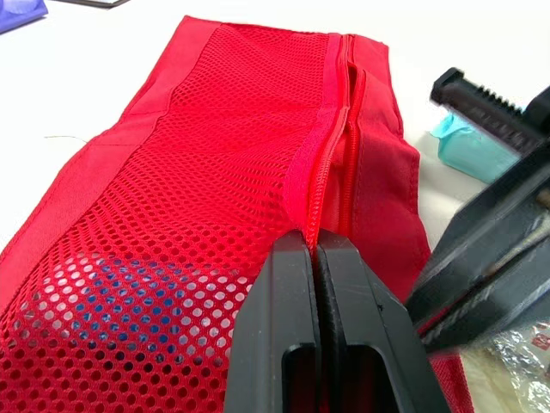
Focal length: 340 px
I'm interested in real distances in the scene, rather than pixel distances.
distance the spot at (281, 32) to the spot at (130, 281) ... 8.2 inches
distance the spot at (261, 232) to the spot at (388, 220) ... 2.7 inches
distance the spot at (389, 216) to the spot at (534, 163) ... 2.3 inches
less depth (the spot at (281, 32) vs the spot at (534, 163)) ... The spot at (534, 163)
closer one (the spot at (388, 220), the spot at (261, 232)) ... The spot at (261, 232)
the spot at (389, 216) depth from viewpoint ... 5.9 inches
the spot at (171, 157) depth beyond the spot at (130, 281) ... 2.4 inches
